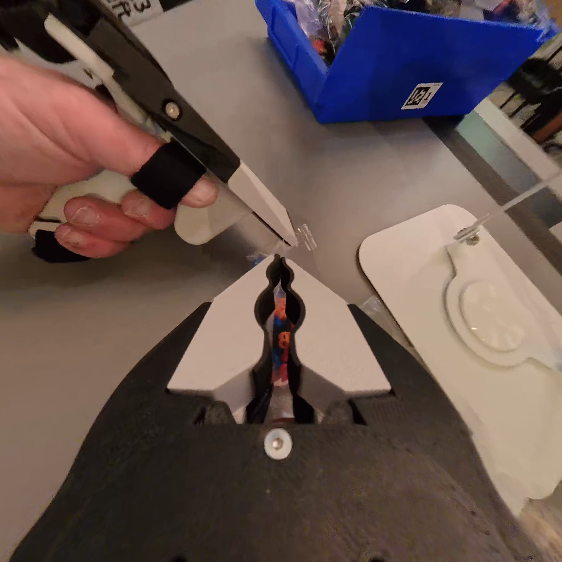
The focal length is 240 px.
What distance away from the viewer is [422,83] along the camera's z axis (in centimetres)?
27.4

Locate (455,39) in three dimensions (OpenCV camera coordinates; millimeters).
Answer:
(172, -239, 233)

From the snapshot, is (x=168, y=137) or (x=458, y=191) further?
(x=458, y=191)

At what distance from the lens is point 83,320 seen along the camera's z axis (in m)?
0.152

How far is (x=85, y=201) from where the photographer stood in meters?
0.126

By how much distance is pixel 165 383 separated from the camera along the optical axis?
0.065 m

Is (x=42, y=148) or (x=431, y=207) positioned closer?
(x=42, y=148)

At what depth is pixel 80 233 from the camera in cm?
13.2

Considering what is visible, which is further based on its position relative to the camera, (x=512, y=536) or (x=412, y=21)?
(x=412, y=21)

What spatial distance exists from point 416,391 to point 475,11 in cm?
37.8

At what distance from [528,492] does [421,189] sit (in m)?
0.276

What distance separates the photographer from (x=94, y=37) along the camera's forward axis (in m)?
0.094

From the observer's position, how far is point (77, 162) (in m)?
0.110

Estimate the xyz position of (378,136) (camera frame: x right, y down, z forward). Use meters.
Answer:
(0.123, -0.182, 0.296)

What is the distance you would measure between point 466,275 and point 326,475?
0.249 metres

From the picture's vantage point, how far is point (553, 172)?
34.8 cm

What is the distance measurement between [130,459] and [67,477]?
1.4 cm

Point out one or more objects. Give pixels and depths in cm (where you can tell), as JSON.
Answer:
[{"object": "small clear plastic bag", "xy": [281, 334]}, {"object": "blue bin", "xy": [395, 76], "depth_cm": 25.1}, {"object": "table", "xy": [91, 319], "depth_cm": 15.3}]
